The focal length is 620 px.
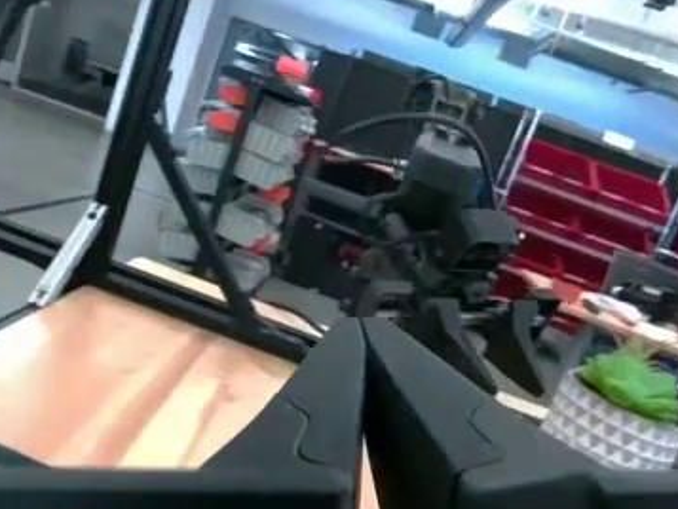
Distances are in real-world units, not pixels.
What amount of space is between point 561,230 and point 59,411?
3.718 meters

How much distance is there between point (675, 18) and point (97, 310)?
15.387 feet

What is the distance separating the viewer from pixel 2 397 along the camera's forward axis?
1.581 ft

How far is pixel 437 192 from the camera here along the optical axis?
52.7cm

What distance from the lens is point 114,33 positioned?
4615 mm

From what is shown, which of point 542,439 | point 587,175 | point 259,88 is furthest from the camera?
point 587,175

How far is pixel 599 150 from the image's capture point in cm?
396.2

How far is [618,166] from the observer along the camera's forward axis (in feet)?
12.624

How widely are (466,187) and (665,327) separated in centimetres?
246.1

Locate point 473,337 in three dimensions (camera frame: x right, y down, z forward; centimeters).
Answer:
(10.6, 6.5, 49.9)

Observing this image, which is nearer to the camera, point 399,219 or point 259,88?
point 399,219

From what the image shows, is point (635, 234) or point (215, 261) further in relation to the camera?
point (635, 234)

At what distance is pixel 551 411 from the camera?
2.324 ft

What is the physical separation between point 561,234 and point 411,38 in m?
2.067

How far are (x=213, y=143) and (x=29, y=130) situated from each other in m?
3.042

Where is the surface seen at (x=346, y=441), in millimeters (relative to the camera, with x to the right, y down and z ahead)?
(1, 19, 64)

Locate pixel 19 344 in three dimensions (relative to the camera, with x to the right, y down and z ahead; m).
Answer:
(-0.306, 0.086, 0.569)

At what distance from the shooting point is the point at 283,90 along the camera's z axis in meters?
2.648

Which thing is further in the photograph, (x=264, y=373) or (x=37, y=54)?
(x=37, y=54)

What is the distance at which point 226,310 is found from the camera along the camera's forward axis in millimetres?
805

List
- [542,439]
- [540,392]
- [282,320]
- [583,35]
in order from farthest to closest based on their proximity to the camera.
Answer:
[583,35] > [282,320] > [540,392] > [542,439]

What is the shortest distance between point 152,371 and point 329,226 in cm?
315.4

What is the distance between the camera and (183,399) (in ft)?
1.926
